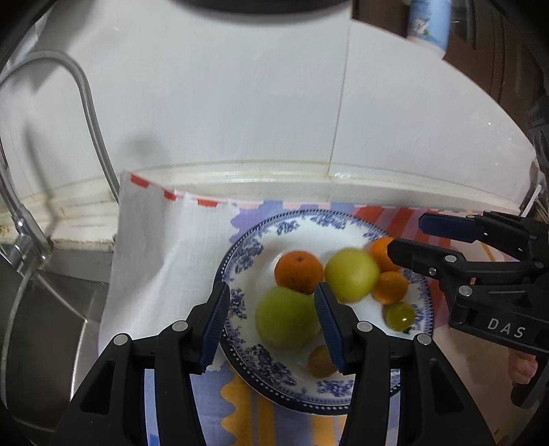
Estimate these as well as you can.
nearest to cam (the blue-patterned white plate at [302, 219]|the surface at [307, 321]) - The surface at [307, 321].
the large yellow-green fruit at [352, 280] depth estimate - 6.2 in.
distance the white tiled wall at [275, 103] to the large green fruit at [287, 317] - 8.0 in.
more distant of the white tiled wall at [275, 103] / the surface at [124, 354] - The white tiled wall at [275, 103].
measured depth of the large green fruit at [287, 317] - 4.8 in.
the small brown fruit at [321, 360] camera depth - 5.0 in.
